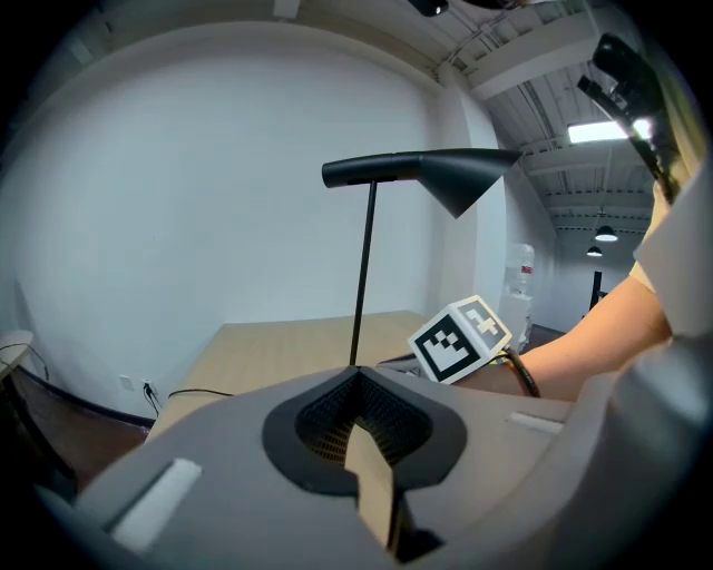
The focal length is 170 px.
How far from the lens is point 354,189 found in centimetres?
76.2

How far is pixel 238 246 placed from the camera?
60.6 cm

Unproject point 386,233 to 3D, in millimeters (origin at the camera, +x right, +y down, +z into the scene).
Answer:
(154, -271, 865)

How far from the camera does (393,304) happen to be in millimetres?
951

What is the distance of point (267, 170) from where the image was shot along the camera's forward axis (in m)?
0.597

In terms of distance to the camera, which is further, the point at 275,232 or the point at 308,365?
the point at 275,232

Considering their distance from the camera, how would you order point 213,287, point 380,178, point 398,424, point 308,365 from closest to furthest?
point 398,424
point 380,178
point 308,365
point 213,287

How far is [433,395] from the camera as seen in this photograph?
64 mm

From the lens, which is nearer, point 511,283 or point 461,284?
point 461,284

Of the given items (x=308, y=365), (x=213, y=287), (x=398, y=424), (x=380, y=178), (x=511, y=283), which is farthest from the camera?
(x=511, y=283)

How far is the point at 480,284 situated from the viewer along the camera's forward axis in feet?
3.003

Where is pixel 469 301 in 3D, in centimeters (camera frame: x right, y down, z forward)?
(12.6, 1.9, 16.7)

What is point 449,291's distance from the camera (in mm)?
1026

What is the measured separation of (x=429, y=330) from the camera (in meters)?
0.167

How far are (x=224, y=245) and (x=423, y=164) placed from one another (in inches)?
29.43

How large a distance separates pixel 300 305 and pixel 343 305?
211 millimetres

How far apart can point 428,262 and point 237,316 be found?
1.083 meters

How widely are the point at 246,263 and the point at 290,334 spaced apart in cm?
35.0

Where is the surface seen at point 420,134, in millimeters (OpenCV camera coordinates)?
(428, -1013, 869)

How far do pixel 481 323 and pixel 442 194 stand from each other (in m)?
0.171

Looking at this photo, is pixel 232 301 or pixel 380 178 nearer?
pixel 380 178

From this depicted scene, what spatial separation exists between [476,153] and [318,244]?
66.8 centimetres

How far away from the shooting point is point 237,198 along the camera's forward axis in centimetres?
57.1
